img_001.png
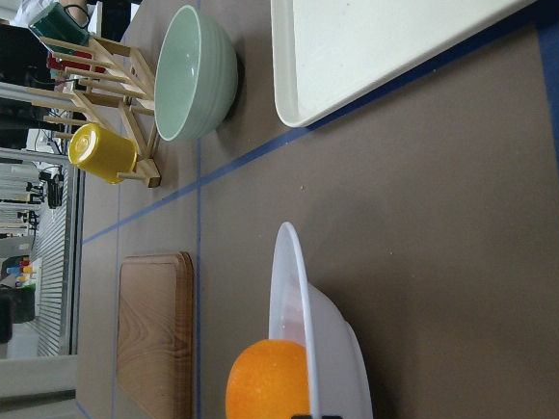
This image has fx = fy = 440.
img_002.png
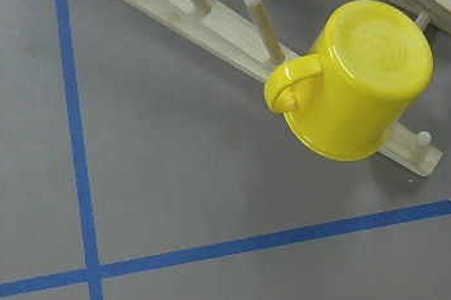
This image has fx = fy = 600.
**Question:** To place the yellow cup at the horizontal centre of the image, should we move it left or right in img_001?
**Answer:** Right.

